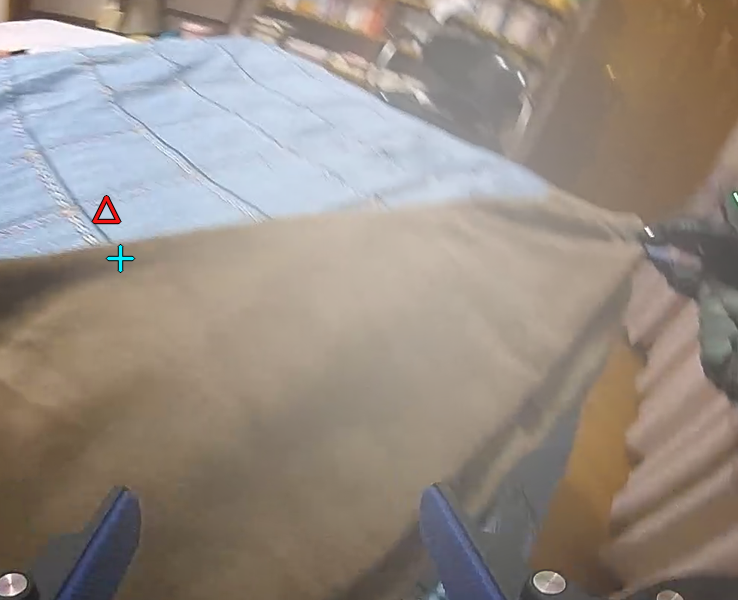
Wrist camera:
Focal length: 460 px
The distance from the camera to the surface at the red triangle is 32.7 cm.
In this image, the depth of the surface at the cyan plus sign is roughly 22.8 cm.
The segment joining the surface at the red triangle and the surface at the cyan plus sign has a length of 13.5 cm.
